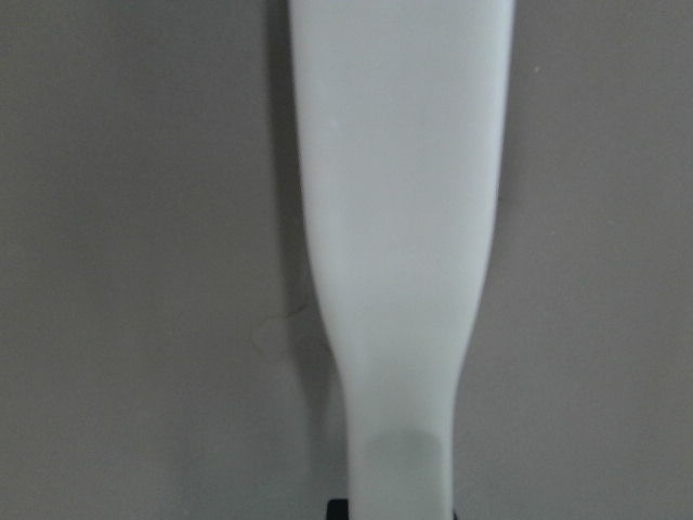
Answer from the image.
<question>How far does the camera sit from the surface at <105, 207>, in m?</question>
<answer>The camera is 0.167 m from the surface at <105, 207>.</answer>
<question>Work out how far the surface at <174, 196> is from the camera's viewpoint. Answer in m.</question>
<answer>I'd say 0.168 m.</answer>
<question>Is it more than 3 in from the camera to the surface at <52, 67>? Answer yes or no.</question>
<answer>yes</answer>
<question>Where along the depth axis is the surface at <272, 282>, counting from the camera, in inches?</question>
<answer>Close to 7.1 in.</answer>
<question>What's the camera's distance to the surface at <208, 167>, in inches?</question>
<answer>Close to 6.5 in.</answer>
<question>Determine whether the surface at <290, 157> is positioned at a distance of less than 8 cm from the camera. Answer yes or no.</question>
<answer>no</answer>
